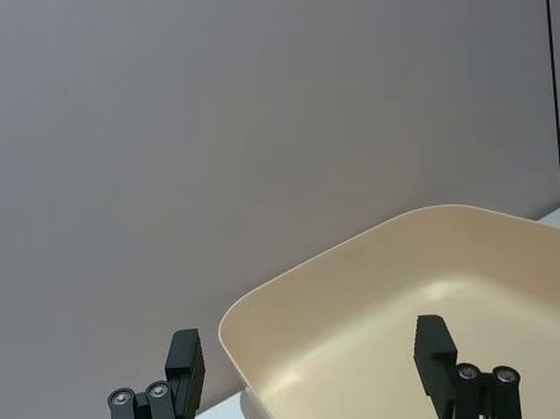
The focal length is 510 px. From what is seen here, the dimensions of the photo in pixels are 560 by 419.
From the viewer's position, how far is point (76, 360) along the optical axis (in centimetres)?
35.0

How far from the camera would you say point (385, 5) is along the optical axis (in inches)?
15.86

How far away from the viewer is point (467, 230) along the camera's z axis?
433 millimetres

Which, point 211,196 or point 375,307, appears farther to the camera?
point 375,307

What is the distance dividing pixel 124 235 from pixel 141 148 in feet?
0.199

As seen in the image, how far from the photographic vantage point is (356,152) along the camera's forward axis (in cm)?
42.2

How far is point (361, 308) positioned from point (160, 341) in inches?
6.67

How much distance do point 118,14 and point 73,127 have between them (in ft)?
0.242

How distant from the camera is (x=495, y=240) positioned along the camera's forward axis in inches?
16.10

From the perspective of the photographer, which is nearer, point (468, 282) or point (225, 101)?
point (225, 101)

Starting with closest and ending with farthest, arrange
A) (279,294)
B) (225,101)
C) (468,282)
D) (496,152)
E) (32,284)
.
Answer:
(32,284)
(225,101)
(279,294)
(468,282)
(496,152)

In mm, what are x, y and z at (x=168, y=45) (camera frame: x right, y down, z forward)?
(-72, -106, 333)

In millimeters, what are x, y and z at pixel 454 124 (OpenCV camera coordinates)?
(160, -77, 467)

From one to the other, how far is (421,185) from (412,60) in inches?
4.35

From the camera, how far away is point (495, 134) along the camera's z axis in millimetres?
495

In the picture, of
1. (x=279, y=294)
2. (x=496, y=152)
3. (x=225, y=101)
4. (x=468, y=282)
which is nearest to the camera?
(x=225, y=101)

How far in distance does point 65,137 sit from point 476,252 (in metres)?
0.332

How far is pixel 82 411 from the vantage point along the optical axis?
36.0 cm

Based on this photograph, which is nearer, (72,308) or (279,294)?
(72,308)

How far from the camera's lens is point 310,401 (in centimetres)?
35.0

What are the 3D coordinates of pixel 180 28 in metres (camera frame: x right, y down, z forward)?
(-0.064, -0.117, 0.334)

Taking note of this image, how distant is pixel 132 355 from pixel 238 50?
23.4 centimetres

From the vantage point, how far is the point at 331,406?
34.2 cm
